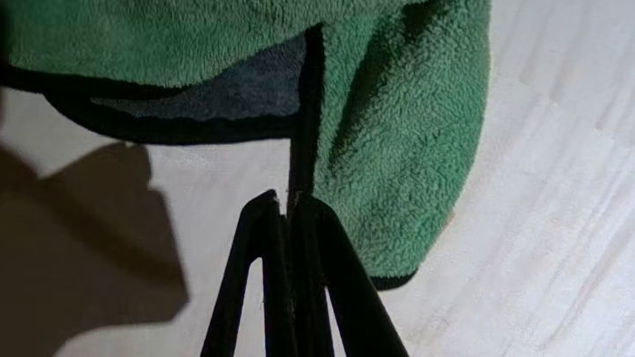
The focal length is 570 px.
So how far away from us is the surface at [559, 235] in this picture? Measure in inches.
12.0 inches
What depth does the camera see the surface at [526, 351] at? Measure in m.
0.309 metres
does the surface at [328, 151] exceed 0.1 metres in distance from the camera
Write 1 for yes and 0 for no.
1
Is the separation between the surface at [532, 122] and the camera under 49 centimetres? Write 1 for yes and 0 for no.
1
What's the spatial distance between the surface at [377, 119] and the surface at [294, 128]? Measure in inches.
1.5 inches
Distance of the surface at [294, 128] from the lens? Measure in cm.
23.0 centimetres
